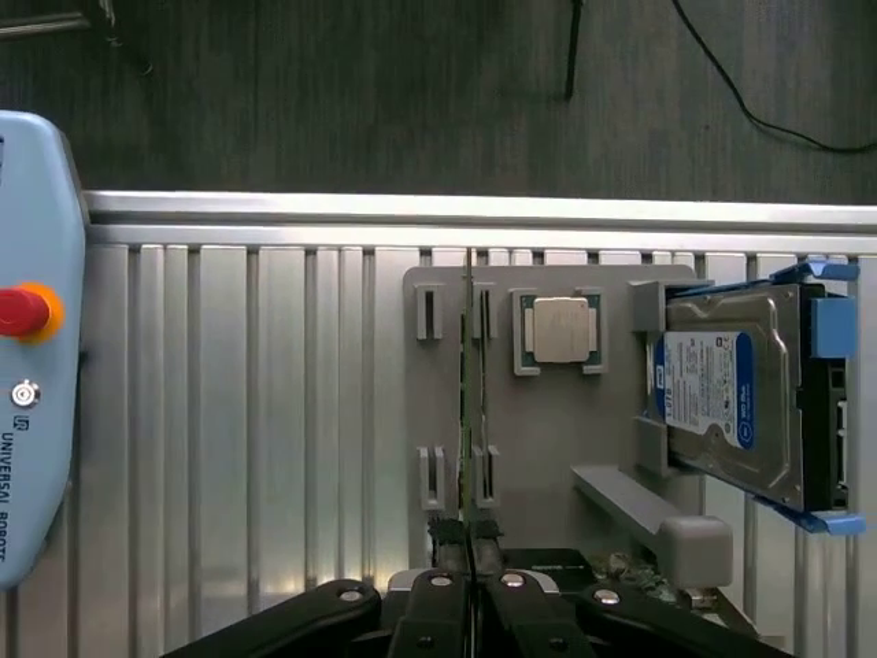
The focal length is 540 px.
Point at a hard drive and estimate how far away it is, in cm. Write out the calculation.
Location: (742, 391)
Opposite edges: (745, 289), (747, 490)
Apparent size = sqrt((747 - 745)^2 + (490 - 289)^2) = 201 px
Actual size: about 10.2 cm
Distance = focal length * actual size / apparent size = 540 * 10.2 / 201 = 27.4 cm
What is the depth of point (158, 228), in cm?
36.5
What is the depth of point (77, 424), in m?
0.361
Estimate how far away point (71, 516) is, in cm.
36.1
